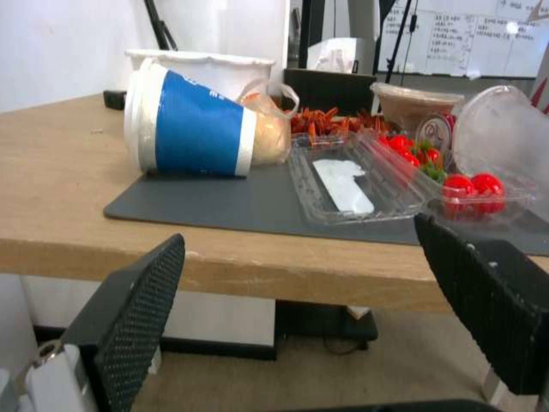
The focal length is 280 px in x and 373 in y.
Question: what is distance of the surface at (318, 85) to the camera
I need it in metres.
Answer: The range from the camera to the surface at (318, 85) is 0.670 m.

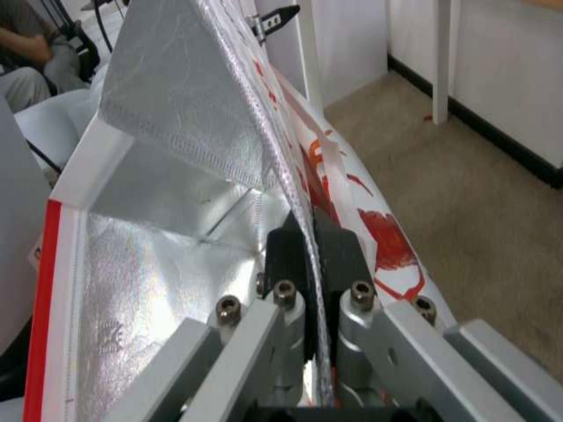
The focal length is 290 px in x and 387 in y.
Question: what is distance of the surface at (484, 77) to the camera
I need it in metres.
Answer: The range from the camera to the surface at (484, 77) is 0.985 m.

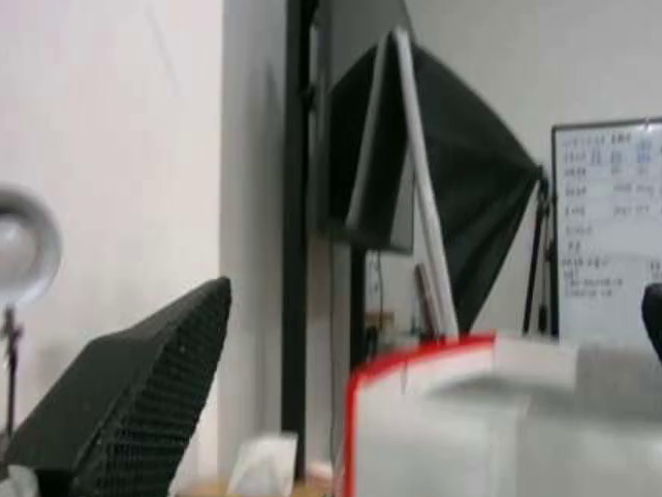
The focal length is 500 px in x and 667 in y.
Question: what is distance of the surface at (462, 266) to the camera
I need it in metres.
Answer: The range from the camera to the surface at (462, 266) is 1.278 m.

